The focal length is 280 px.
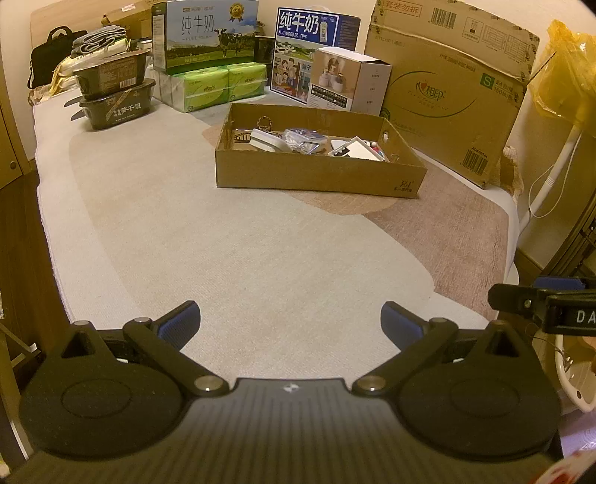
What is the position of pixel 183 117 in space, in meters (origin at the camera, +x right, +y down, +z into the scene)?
(-0.255, -0.280, 0.583)

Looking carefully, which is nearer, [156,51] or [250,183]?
[250,183]

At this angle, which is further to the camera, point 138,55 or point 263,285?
point 138,55

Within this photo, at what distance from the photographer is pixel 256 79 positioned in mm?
687

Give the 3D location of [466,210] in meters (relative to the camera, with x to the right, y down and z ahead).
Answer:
(0.337, -0.047, 0.455)

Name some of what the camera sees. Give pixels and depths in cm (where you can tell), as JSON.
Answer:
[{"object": "large cardboard carton", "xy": [447, 93], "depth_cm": 48.1}, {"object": "black bag", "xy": [48, 64]}, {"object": "bed cover", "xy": [238, 260], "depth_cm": 31.7}, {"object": "small white product box", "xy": [350, 84], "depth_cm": 51.0}]

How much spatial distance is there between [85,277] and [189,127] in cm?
40.3

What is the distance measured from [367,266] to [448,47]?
0.51 metres

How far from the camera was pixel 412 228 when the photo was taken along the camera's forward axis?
1.308ft

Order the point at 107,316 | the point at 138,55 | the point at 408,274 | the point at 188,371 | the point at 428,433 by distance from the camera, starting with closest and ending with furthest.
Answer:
1. the point at 428,433
2. the point at 188,371
3. the point at 107,316
4. the point at 408,274
5. the point at 138,55

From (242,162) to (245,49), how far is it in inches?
20.15

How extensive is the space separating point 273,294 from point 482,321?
265mm

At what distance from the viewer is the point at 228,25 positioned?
56.7cm

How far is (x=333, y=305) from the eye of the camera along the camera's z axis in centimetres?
29.0

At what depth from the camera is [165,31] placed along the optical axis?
474 millimetres

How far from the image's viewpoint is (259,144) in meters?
0.43

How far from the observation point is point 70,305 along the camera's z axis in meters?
0.24

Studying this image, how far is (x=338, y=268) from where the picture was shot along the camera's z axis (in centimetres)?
32.7
